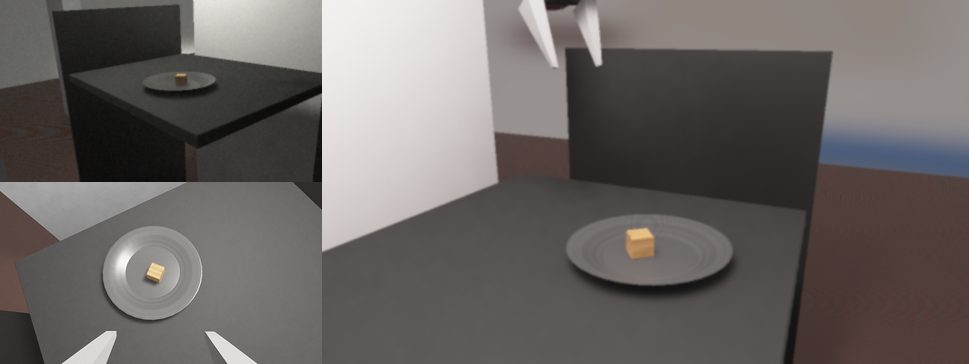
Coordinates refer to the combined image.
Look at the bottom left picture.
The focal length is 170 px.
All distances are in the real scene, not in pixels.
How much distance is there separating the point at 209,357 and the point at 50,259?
43.6 cm

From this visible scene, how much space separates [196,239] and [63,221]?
2.173 ft

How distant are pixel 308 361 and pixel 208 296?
0.23 m

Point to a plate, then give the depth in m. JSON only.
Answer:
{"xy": [135, 266], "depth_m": 0.405}

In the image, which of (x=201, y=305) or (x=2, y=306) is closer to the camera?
(x=201, y=305)

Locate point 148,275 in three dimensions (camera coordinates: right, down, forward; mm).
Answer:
(-28, 6, 372)

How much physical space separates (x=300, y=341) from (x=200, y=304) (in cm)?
21.4

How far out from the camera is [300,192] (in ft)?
1.53

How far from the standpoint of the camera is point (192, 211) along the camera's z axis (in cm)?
45.5

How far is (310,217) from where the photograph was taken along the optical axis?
0.44 meters

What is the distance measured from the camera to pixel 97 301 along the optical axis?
38.5 centimetres

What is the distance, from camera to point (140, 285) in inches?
15.35

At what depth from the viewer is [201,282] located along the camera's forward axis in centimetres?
39.3

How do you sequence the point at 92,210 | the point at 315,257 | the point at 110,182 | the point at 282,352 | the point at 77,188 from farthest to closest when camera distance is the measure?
the point at 92,210 → the point at 110,182 → the point at 77,188 → the point at 315,257 → the point at 282,352

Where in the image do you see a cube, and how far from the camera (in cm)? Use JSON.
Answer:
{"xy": [155, 272], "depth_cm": 36.7}

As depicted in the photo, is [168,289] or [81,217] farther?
[81,217]

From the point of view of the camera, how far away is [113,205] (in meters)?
0.85

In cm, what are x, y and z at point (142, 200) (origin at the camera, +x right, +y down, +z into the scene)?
(-10.3, -39.4, 92.0)

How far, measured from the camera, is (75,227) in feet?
2.78
